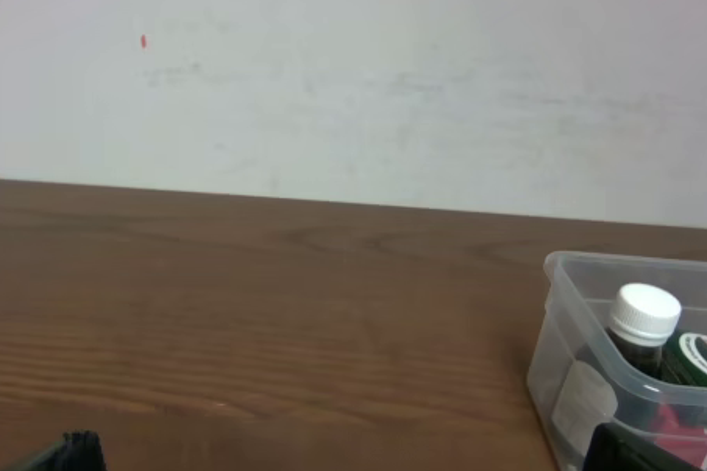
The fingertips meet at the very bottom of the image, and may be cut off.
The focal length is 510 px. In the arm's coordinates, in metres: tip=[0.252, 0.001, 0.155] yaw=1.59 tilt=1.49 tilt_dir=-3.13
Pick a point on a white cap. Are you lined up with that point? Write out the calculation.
White cap: pixel (643, 311)
Spot straight below the gripper: below the image
Error right in the image ≈ 0.161 m
Error up in the image ≈ 0.141 m
Image right, in the arm's axes = (cos(yaw), sin(yaw)) = (cos(1.59), sin(1.59)) = (-0.019, 1.000)
Image up, in the arm's axes = (-sin(yaw), cos(yaw)) = (-1.000, -0.019)
Move = error right · image right + error up · image up = 0.161 · (-0.019, 1.000) + 0.141 · (-1.000, -0.019) = (-0.144, 0.158) m
Target = tip + move = (0.252, 0.001) + (-0.144, 0.158) = (0.108, 0.159) m
Distance to move = √((-0.144)² + 0.158²) = 0.214 m
Lined up (within 0.02 m)? 0.214 ≥ 0.02, so no
